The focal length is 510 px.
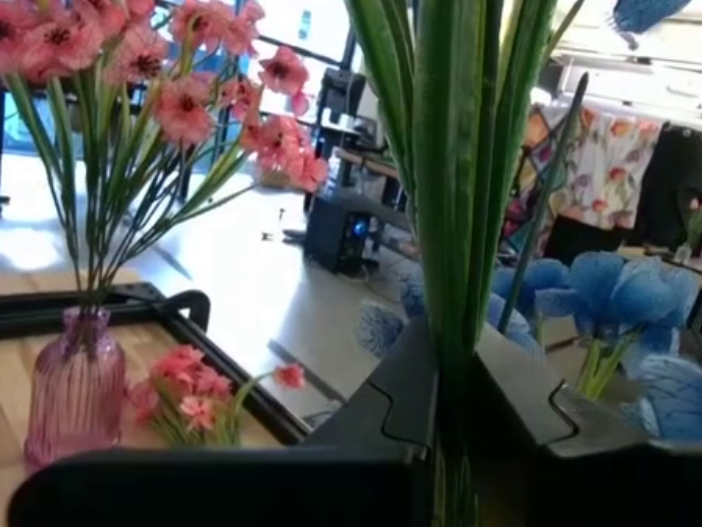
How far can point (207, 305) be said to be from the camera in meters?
0.71

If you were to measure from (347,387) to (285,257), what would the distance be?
5.957 feet

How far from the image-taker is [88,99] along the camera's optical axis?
304 mm

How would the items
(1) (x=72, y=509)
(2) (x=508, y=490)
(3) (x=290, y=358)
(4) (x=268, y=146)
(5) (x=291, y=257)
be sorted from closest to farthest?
1. (1) (x=72, y=509)
2. (2) (x=508, y=490)
3. (4) (x=268, y=146)
4. (3) (x=290, y=358)
5. (5) (x=291, y=257)

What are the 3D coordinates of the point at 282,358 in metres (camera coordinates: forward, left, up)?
(2.429, 0.313, -0.445)

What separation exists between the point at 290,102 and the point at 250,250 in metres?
3.63

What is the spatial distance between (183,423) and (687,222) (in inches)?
106.94

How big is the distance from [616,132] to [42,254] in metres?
3.92

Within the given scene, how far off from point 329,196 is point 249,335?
1509 millimetres

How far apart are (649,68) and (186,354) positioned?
15.029 feet

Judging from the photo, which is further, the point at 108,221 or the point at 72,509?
the point at 108,221

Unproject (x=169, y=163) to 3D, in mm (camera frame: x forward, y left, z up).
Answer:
(354, 120, 67)

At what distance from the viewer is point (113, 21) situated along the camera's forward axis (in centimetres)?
28.4

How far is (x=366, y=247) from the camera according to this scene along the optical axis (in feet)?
12.50

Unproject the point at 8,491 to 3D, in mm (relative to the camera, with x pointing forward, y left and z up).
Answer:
(391, 242, -163)

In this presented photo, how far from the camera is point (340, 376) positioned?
7.792 ft

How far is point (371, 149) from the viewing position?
4.09m

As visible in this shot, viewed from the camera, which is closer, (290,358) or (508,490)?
(508,490)

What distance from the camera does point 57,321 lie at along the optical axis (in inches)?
23.99

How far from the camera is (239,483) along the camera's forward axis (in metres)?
0.04

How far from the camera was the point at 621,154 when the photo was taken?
12.082 ft

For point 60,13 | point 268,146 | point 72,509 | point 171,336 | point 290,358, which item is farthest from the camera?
point 290,358

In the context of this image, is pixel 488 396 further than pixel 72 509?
Yes
